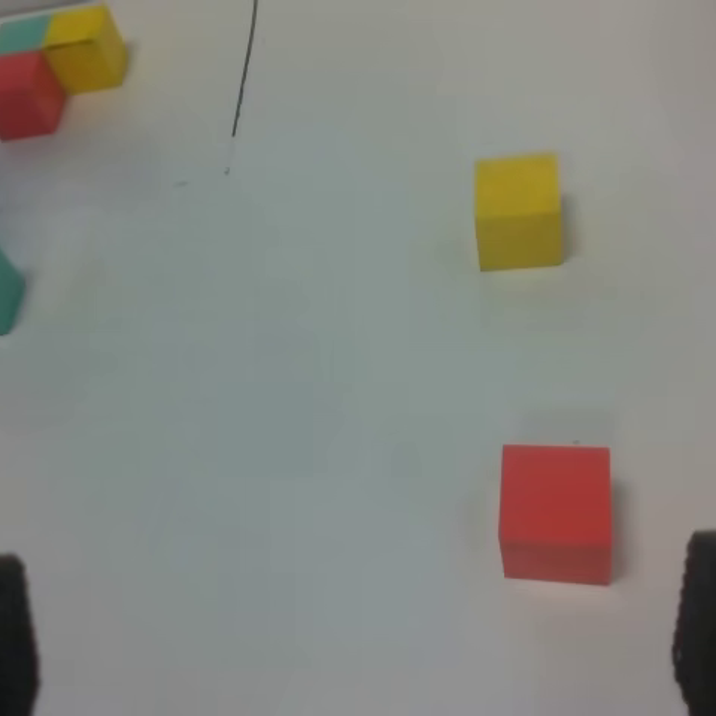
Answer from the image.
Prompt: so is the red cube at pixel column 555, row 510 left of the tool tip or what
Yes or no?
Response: no

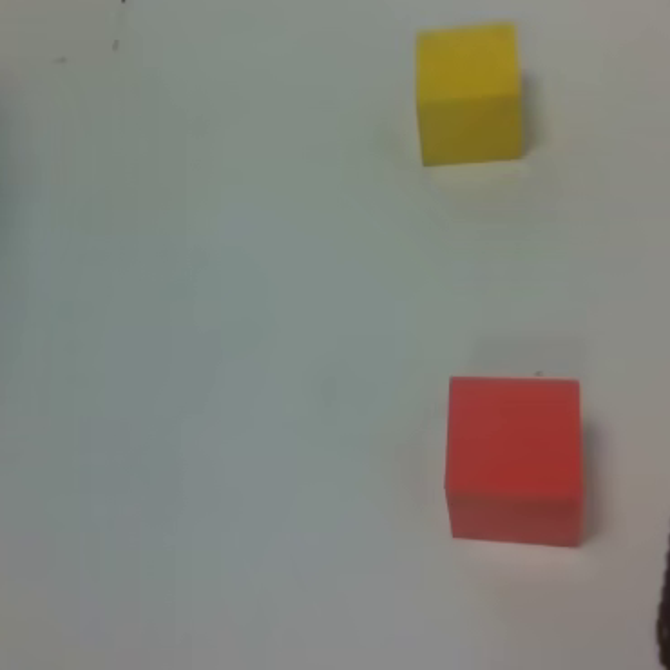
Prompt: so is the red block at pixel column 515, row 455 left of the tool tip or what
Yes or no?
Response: no

